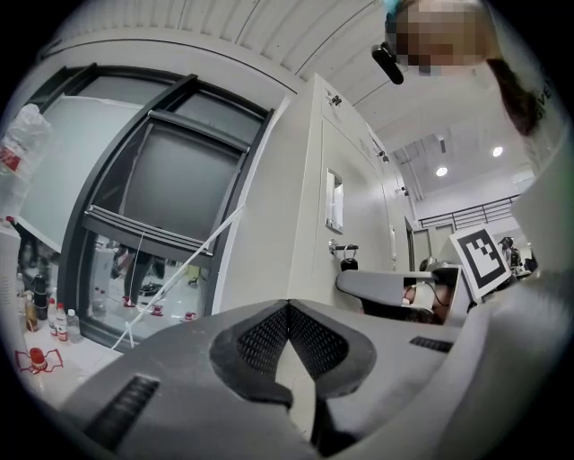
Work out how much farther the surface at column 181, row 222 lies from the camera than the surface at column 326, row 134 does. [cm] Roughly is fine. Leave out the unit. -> 44
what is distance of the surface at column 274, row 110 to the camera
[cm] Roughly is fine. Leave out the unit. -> 115
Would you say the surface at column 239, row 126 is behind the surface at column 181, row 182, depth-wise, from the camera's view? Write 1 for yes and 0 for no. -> 1
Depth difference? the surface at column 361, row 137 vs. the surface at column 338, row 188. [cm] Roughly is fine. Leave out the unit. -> 18
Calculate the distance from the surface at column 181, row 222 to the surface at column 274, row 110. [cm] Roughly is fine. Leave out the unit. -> 139
